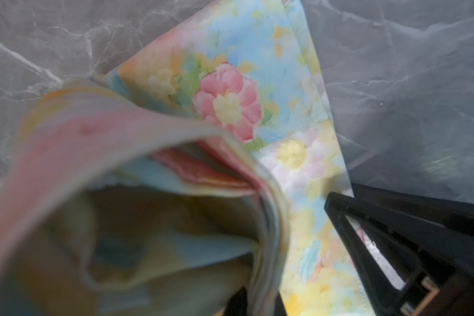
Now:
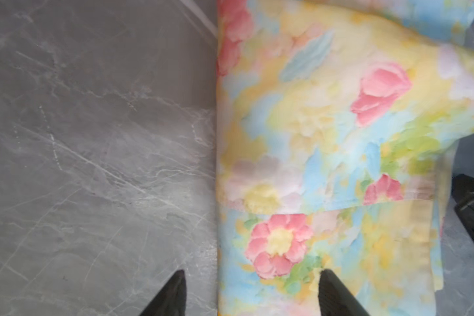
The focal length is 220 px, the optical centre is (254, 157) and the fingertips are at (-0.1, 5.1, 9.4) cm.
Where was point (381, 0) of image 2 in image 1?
[181, 46]
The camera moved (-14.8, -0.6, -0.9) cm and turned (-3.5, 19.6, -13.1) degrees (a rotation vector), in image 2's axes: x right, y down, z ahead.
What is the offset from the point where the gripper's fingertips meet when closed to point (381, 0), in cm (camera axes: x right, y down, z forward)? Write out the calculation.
Match in image 1: (181, 46)
Lens distortion: small
Corrected for the turn = (181, 46) rotated by (3.5, -19.6, 13.1) degrees = (116, -20)
Disparity in x = 116 - 381 = -265 px
Pixels from centre = 116 - 254 = -138 px
Depth = (focal length × move right - pixels from centre × move ahead) / disparity = (220 × (-14.8) - (-138) × (-0.9)) / (-265) = (-3256 - 124.2) / (-265) = -3380.2 / (-265) = 12.8 cm
Right of the camera ≈ 7.4 cm
Down from the camera ≈ -8.6 cm
Offset = (right, down, depth) - fingertips = (7.4, -8.6, 12.8) - (-0.1, 5.1, 9.4) = (7.5, -13.7, 3.4) cm
Is that point where the fingertips would close? no
